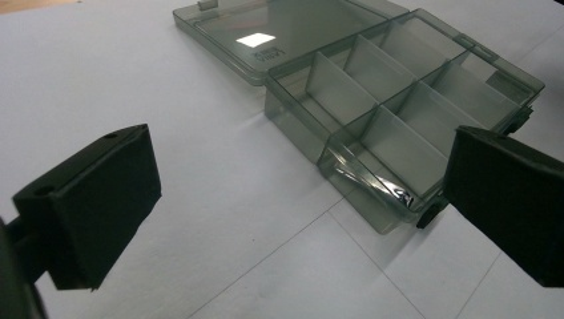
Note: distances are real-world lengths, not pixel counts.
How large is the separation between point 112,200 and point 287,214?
0.419 feet

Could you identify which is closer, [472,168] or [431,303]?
[472,168]

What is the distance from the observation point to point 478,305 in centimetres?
17.1

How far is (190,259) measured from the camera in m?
0.161

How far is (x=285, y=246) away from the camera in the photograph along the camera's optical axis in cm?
17.4

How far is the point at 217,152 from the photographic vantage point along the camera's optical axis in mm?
203

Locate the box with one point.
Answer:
(398,113)

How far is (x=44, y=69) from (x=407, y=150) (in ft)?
0.906

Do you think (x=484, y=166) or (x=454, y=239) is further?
(x=454, y=239)

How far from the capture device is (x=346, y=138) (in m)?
0.200

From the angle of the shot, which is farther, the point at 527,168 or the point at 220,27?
the point at 220,27

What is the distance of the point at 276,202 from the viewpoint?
189 mm

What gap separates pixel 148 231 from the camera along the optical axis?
0.544 feet

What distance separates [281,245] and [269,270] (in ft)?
0.054

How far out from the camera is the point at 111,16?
268mm

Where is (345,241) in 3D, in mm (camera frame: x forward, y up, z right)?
(181, -51, 40)

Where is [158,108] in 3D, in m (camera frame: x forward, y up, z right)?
(0.217, 0.039, -0.093)

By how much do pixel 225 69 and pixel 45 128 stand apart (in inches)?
5.40
